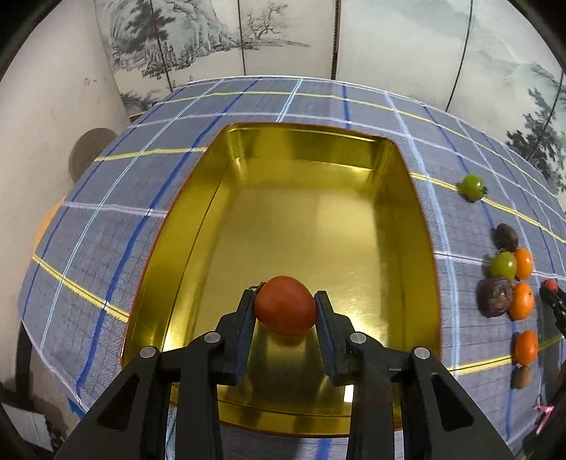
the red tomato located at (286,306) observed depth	10 cm.
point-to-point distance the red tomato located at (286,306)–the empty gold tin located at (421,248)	10 cm.
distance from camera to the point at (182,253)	16 cm.
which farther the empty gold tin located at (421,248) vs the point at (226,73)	The point at (226,73).
